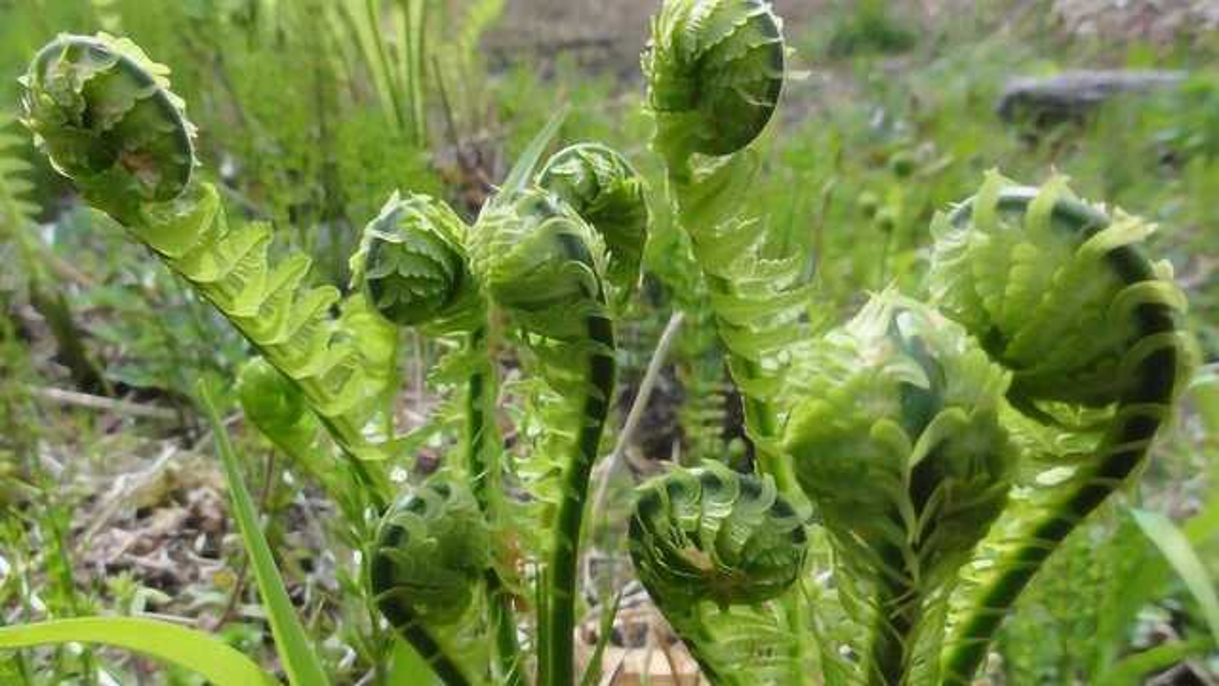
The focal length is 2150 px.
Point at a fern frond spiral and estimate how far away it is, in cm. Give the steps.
Position in the image: (195, 229)
Edge pixels: (42, 50), (389, 443)
Apparent size = √((389 − 42)² + (443 − 50)²) = 524 px
Real size ≈ 12.2 cm
Depth = focal length × real size / apparent size = 2150 × 12.2 / 524 = 50.1 cm
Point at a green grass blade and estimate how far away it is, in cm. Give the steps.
Position in the image: (534, 153)
Edge pixels: (505, 195), (566, 105)
Apparent size = √((566 − 505)² + (195 − 105)²) = 109 px
Real size ≈ 2.9 cm
Depth = focal length × real size / apparent size = 2150 × 2.9 / 109 = 57.2 cm
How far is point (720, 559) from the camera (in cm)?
46.5
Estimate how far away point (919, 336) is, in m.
0.413
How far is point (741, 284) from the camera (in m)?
0.502
